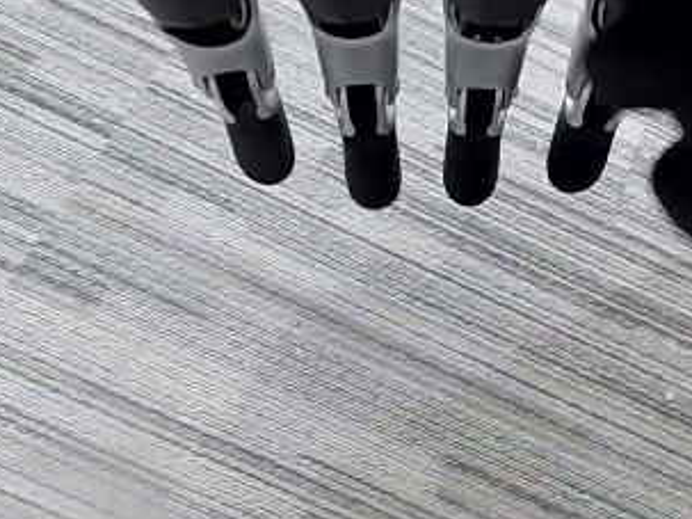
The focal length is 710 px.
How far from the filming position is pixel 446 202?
2.055ft

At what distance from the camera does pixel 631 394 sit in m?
0.58

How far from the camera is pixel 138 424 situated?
0.54 meters

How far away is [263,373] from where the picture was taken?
559mm

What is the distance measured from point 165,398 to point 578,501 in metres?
0.33

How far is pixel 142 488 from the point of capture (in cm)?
52.2

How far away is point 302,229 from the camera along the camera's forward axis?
1.985ft

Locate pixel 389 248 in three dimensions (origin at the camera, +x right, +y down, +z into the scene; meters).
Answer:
(0.038, -0.010, 0.607)

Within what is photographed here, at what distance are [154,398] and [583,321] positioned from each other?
0.36m

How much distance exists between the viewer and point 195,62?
5.45 inches

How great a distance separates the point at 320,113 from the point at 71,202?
0.22 meters

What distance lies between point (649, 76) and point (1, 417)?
1.813 feet

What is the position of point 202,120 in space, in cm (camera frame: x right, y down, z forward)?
(-12.1, -11.8, 63.0)

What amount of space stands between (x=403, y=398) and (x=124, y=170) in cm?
29.4

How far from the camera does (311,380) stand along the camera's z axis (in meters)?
0.56

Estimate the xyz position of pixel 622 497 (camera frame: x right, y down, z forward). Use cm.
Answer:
(22.1, 19.0, 54.9)

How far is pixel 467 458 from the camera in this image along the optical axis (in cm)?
55.0

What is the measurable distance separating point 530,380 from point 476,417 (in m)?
0.06
